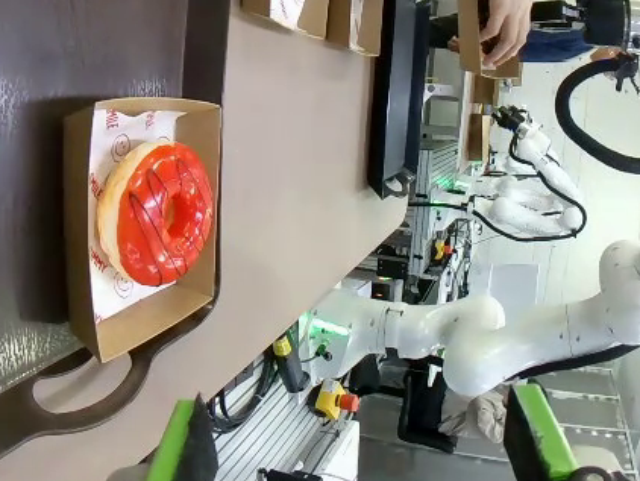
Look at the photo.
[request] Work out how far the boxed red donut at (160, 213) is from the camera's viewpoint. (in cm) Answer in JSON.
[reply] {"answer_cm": 32.8}
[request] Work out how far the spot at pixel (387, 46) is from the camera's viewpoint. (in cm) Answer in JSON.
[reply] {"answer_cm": 82.2}
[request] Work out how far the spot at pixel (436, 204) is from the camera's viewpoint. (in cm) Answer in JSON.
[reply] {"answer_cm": 259.4}
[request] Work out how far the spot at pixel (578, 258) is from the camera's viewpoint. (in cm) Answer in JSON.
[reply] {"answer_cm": 393.8}
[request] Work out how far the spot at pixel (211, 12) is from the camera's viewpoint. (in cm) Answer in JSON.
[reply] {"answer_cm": 37.6}
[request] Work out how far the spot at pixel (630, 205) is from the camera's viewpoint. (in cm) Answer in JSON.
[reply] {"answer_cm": 377.3}
